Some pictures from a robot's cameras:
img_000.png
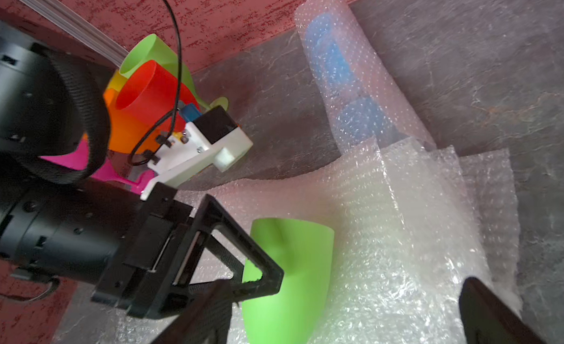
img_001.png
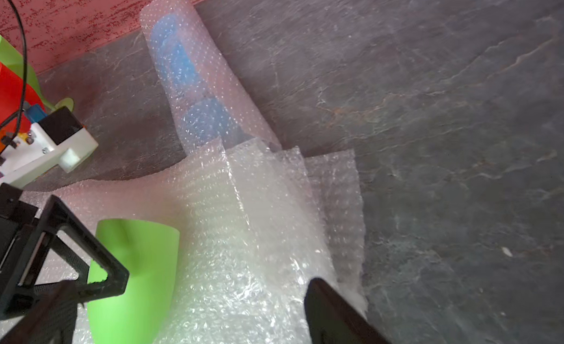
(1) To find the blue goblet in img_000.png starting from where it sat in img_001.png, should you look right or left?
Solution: right
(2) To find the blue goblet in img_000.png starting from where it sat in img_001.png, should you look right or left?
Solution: right
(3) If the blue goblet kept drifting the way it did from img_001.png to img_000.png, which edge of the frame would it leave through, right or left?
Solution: right
